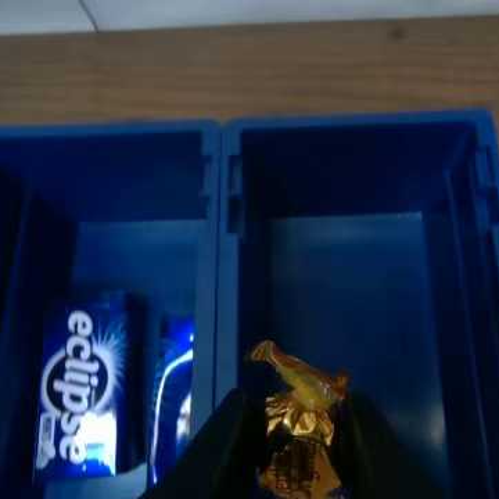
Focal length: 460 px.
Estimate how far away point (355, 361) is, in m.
0.22
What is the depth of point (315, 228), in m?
0.24
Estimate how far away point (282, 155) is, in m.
0.19
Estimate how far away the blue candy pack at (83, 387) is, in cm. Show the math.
Physical span ≈ 4.0 cm
Edges: (41, 385), (138, 390)
Apparent span = √((138 - 41)² + (390 - 385)²) = 97 px
Distance from the camera = focal length · physical span / apparent span = 460 · 4.0 / 97 = 19.0 cm
